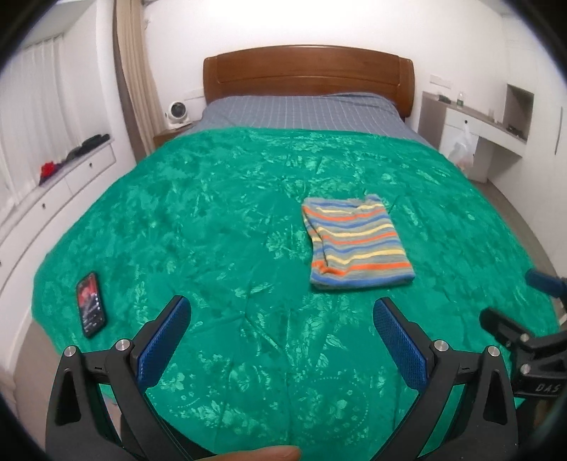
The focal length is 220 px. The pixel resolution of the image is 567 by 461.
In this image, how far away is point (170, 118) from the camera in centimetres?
169.4

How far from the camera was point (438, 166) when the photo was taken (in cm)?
67.8

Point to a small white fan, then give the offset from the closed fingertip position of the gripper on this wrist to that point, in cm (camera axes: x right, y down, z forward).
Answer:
[176, 113], offset (-101.9, -120.2, 157.2)

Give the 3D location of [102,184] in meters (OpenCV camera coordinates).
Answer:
(-1.671, -0.457, 1.496)

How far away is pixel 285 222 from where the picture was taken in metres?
0.45

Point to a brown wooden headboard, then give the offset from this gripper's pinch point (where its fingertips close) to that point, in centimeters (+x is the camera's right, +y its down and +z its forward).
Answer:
(308, 69), offset (21.4, -132.9, 122.1)

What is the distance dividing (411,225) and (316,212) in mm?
220

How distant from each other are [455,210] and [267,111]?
1257 mm

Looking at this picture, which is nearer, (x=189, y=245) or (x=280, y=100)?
(x=189, y=245)

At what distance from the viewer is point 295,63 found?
4.406 ft

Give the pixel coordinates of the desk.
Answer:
[494,127]

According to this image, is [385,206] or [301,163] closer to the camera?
[385,206]

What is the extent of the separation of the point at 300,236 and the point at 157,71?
245.4 cm

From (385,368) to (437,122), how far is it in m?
1.87

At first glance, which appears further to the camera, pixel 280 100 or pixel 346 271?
pixel 280 100

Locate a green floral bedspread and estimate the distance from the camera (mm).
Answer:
[219,220], 471 mm

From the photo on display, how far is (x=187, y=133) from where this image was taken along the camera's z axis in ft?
3.92

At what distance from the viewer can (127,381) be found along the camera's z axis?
1.75 inches

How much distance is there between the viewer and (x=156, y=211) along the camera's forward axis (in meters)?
0.51

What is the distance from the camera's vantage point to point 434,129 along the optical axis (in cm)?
132.7

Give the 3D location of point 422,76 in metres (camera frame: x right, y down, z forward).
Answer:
(1.250, -1.399, 1.240)

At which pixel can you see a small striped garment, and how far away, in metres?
(356, 243), 0.384 metres

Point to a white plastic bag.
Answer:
(462,149)
